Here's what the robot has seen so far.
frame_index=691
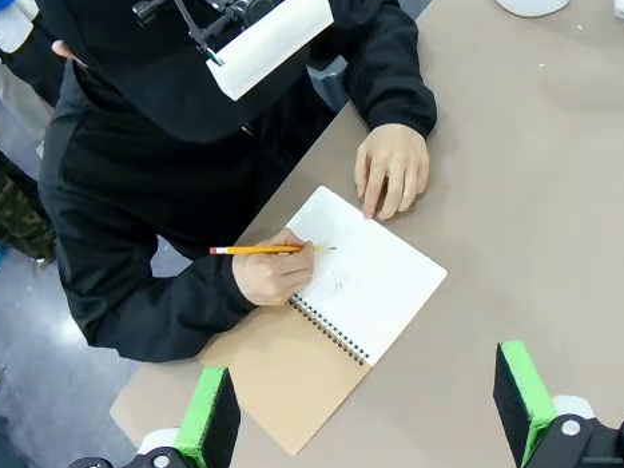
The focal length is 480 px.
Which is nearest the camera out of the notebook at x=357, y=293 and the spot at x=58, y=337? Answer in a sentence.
Of the notebook at x=357, y=293 and the spot at x=58, y=337, nearest the camera position is the notebook at x=357, y=293.
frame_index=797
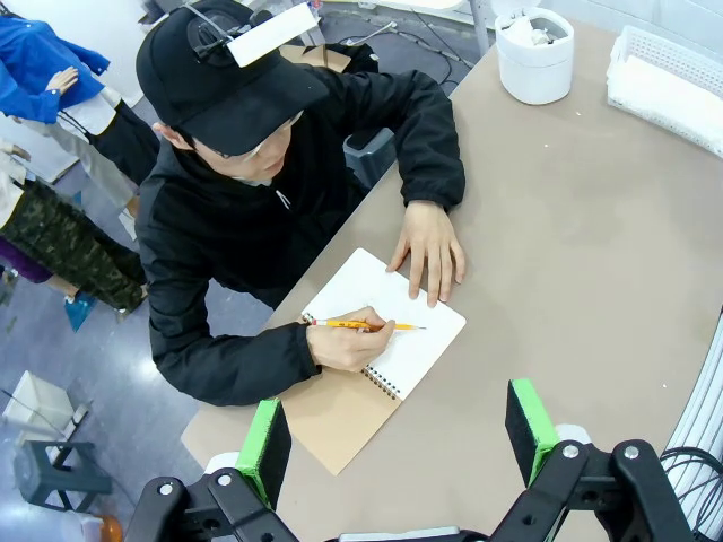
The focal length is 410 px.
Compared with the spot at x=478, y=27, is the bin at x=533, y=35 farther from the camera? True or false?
false
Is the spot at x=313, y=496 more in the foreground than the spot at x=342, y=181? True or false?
true
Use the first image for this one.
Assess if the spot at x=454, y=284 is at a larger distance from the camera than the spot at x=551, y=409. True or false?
true
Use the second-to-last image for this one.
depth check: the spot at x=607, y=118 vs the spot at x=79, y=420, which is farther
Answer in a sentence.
Comparing the spot at x=607, y=118 with the spot at x=79, y=420, the object at greater depth is the spot at x=79, y=420.
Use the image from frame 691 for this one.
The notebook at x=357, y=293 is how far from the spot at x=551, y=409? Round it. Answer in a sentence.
The straight-line distance between the spot at x=551, y=409 and the notebook at x=357, y=293 is 19 inches.
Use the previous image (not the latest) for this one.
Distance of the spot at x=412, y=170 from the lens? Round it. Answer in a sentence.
The spot at x=412, y=170 has a depth from the camera of 22 inches.
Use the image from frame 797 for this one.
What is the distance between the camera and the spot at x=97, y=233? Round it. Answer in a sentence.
The depth at the spot at x=97, y=233 is 66 inches.
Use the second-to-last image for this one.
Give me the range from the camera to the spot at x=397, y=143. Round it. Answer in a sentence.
The range from the camera to the spot at x=397, y=143 is 22 inches.
